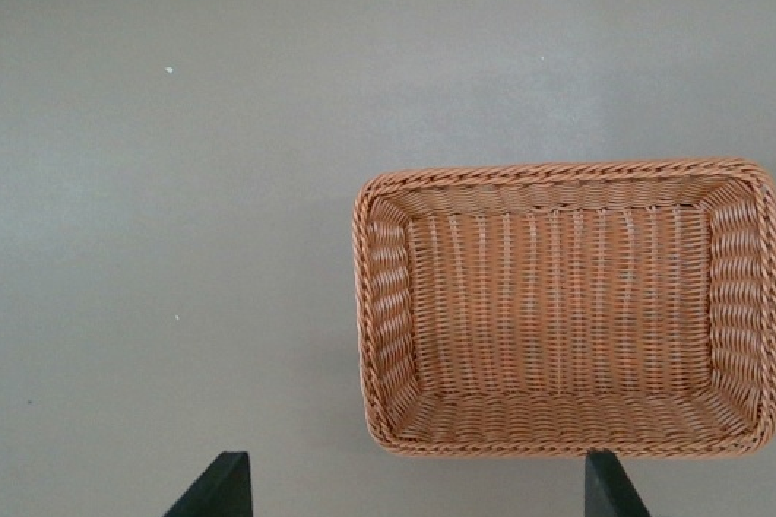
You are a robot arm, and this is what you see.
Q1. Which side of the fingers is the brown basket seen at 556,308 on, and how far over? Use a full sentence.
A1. For the fingers to line up with the brown basket seen at 556,308, the hand should shift 0.102m right.

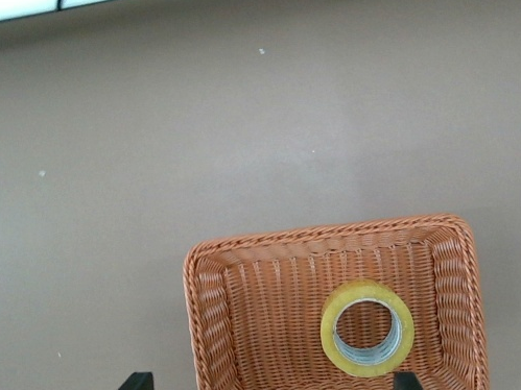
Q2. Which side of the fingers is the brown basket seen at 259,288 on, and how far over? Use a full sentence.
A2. For the fingers to line up with the brown basket seen at 259,288, the hand should shift 0.045m left.

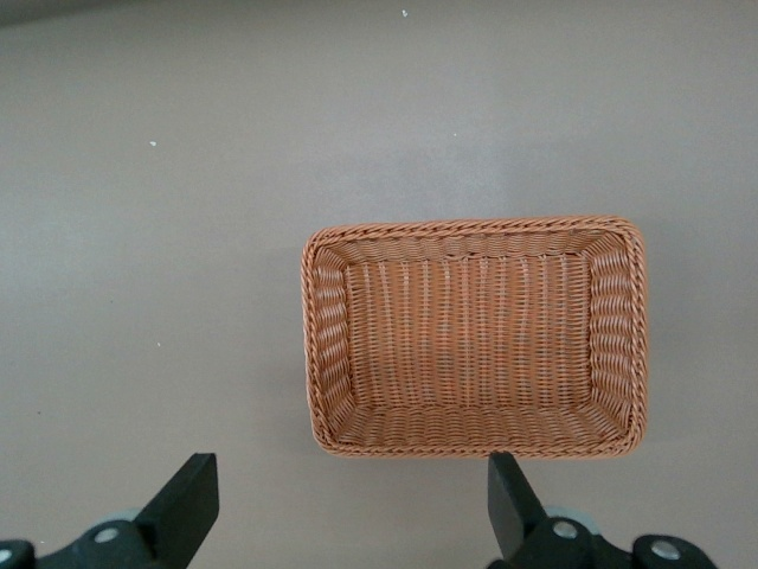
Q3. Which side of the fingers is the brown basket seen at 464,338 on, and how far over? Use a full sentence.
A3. For the fingers to line up with the brown basket seen at 464,338, the hand should shift 0.102m right.

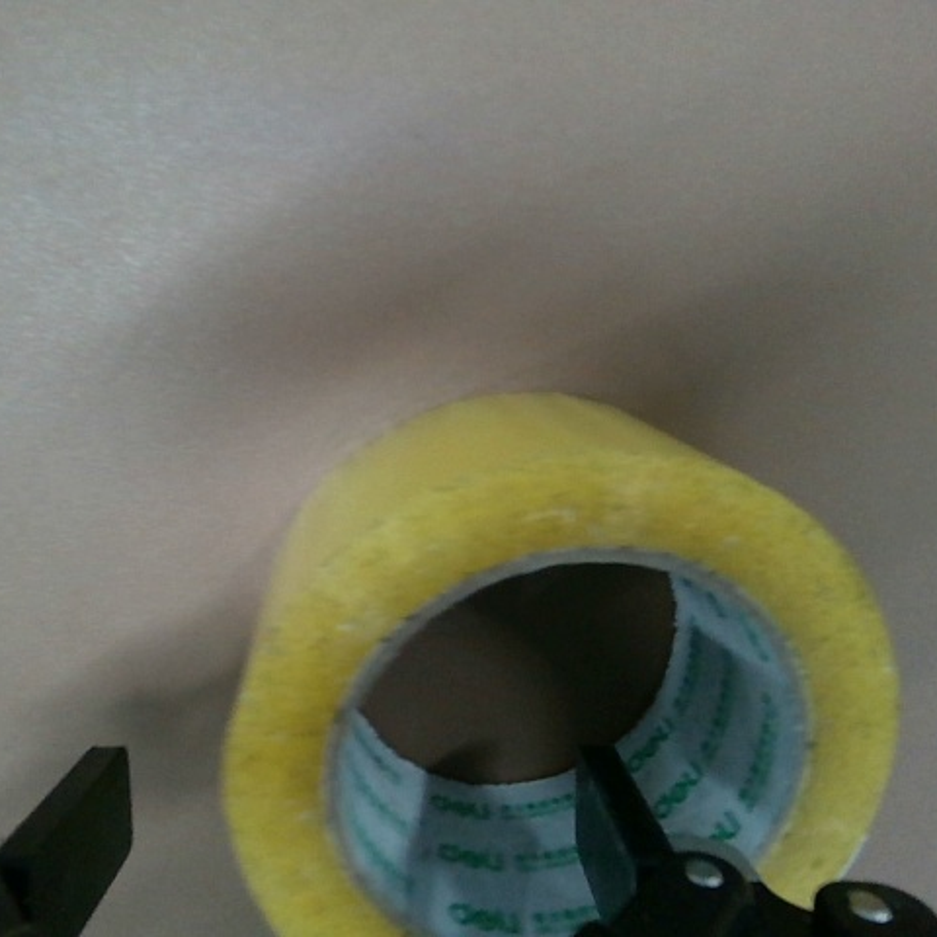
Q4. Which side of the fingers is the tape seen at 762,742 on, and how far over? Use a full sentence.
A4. For the fingers to line up with the tape seen at 762,742, the hand should shift 0.072m right.

